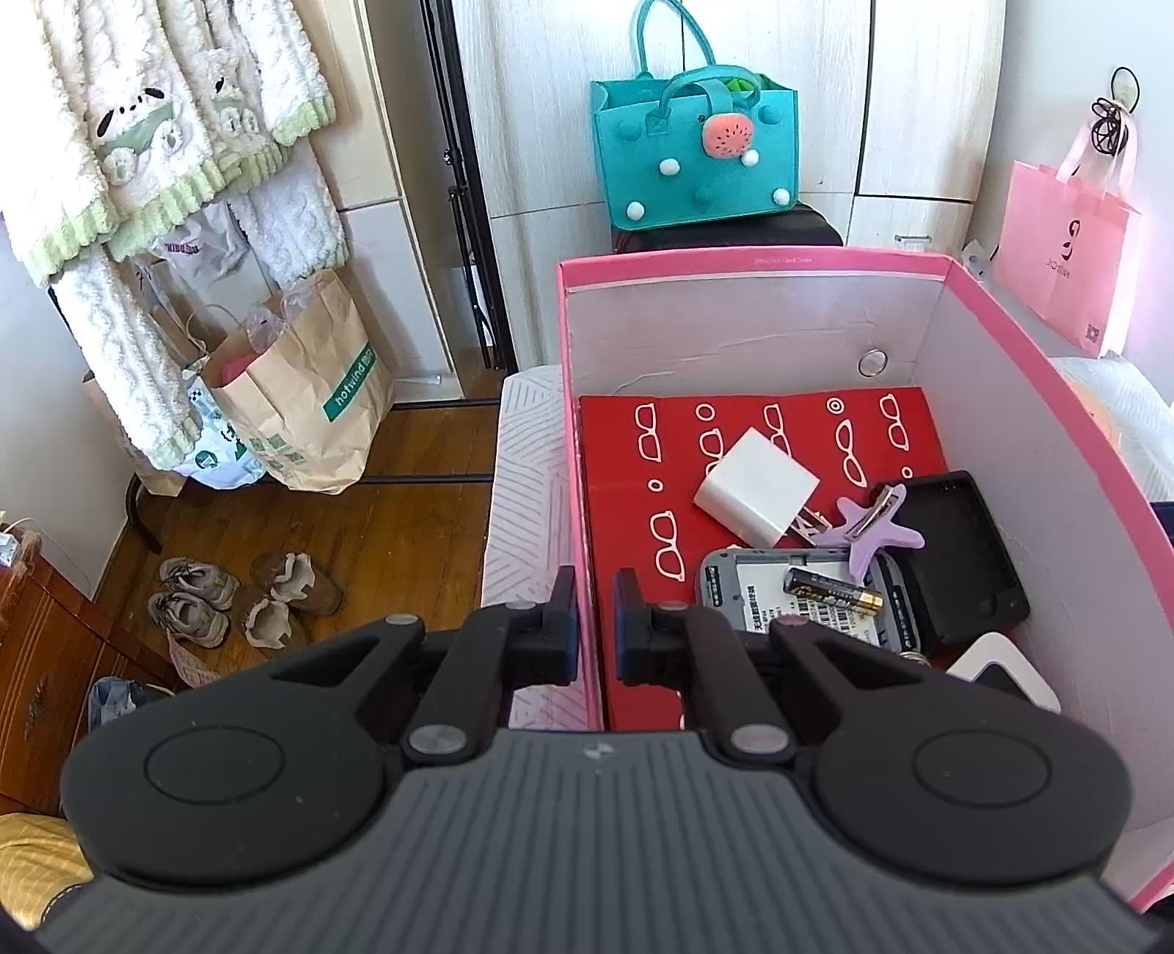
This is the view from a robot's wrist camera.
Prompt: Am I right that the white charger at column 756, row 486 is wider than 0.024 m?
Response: Yes.

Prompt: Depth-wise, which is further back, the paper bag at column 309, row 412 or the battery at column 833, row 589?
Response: The paper bag.

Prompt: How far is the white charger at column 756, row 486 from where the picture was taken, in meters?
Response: 0.230 m.

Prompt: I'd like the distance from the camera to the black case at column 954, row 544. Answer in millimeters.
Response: 219 mm.

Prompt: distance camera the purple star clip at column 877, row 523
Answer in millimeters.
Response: 219 mm.

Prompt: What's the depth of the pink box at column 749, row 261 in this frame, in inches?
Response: 9.4 in.

